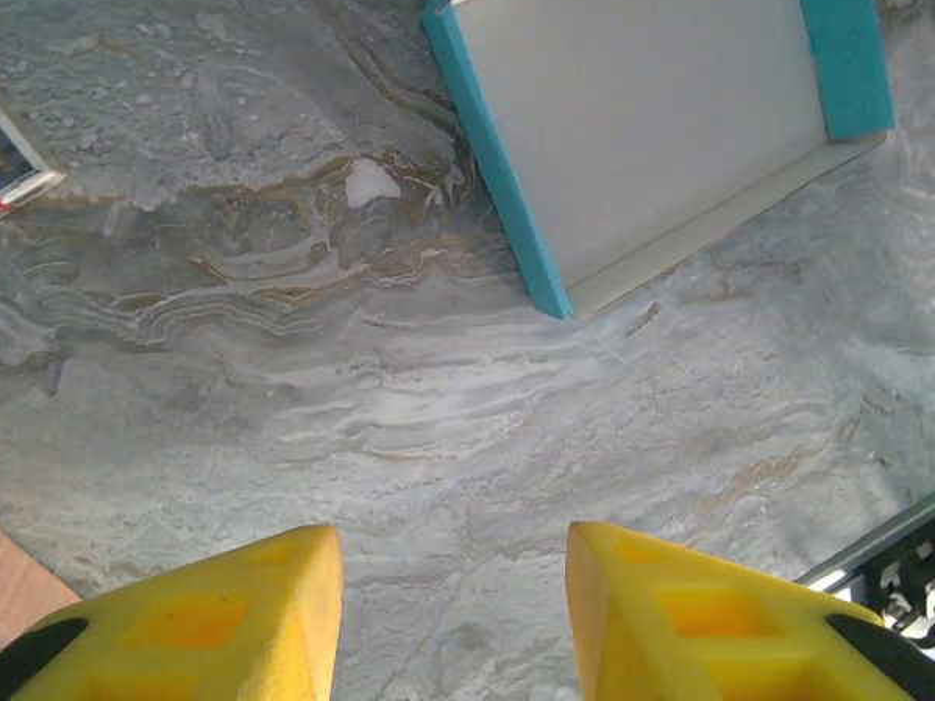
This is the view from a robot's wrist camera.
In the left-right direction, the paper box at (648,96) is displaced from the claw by 0.090 meters right.
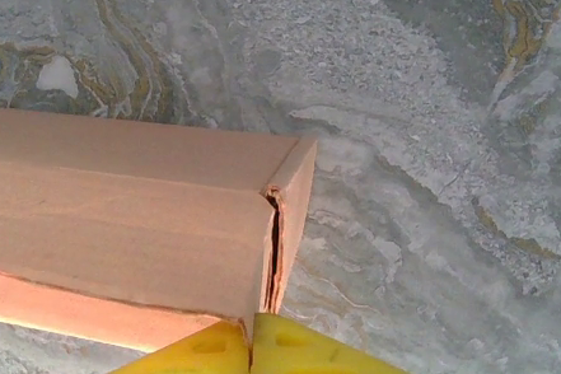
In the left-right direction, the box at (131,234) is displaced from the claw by 0.024 meters left.
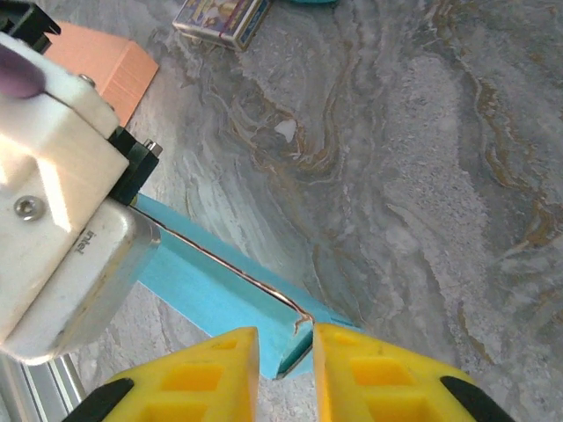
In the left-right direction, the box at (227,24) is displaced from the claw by 0.053 meters left.
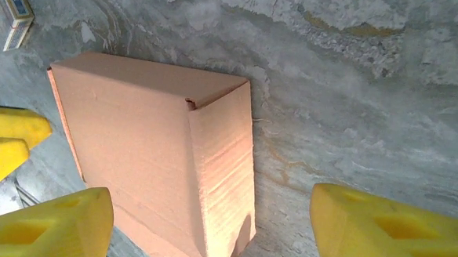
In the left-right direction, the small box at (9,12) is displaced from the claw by 0.203 meters left.
